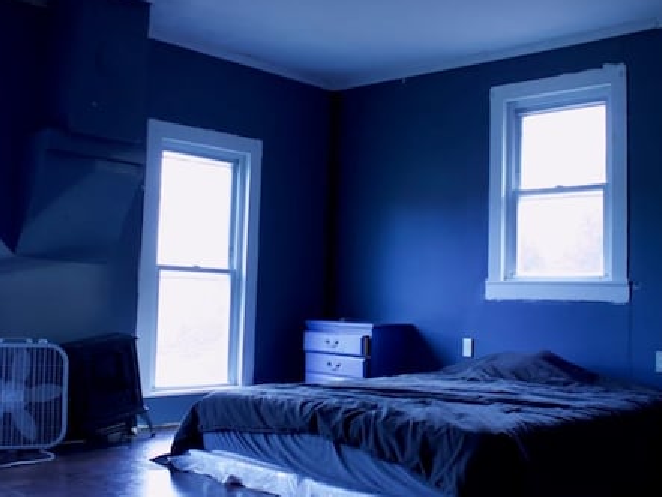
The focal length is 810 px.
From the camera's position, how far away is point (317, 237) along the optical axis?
6155 millimetres

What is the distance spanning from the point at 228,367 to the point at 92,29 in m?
2.40

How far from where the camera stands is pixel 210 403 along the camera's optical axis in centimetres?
394

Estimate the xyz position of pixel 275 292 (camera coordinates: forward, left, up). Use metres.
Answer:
(5.80, 0.40, -0.31)

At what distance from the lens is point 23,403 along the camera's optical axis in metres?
4.27

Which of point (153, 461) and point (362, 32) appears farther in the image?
point (362, 32)

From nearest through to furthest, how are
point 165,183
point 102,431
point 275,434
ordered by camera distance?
point 275,434 < point 102,431 < point 165,183

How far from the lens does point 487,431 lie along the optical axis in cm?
297

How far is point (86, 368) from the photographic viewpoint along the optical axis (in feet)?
14.7

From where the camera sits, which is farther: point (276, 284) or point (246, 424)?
point (276, 284)

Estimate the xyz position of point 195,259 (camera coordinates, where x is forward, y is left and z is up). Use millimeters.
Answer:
(5410, 899, -70)

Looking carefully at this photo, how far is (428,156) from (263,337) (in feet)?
5.62

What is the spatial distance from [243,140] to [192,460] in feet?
7.98

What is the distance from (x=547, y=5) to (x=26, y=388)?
351cm

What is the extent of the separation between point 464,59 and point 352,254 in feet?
5.37

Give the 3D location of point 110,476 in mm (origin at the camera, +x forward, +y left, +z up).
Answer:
(3787, 1026, -1061)

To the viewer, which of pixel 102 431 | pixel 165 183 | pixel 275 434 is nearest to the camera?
pixel 275 434

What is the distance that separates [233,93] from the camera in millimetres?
5570

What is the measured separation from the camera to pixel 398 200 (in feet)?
19.2

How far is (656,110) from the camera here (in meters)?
4.66

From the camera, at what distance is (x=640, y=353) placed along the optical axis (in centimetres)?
463

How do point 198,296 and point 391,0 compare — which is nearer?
point 391,0

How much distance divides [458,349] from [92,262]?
7.90 feet
